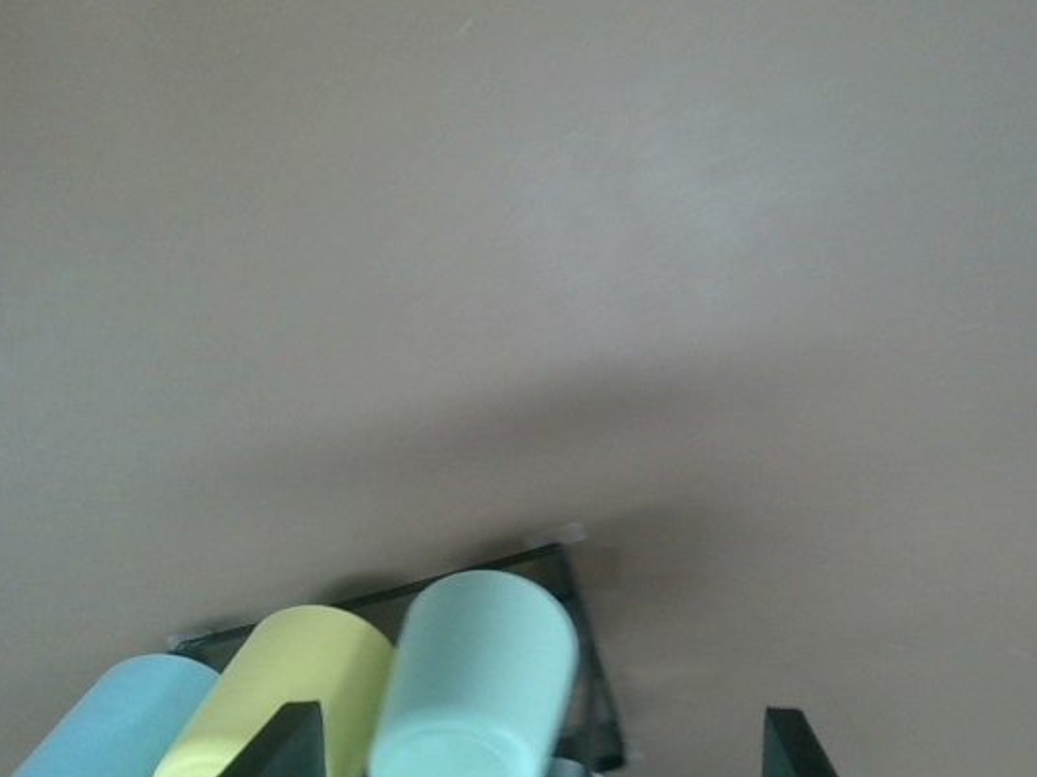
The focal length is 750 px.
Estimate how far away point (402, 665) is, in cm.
28.0
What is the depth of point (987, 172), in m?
0.362
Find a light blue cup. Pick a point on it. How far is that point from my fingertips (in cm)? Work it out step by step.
Where the fingertips would meet: at (550, 723), depth ~ 16.4 cm
Light blue cup: at (472, 710), depth ~ 25.2 cm
Forward = object depth - fingertip depth = 25.2 - 16.4 = 8.8 cm
Right of the fingertips ~ -3.2 cm
Down from the fingertips ~ 2.8 cm
Distance = sqrt(forward**2 + right**2 + down**2) = sqrt(8.8**2 + (-3.2)**2 + 2.8**2) = 9.8 cm
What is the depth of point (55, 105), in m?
0.359
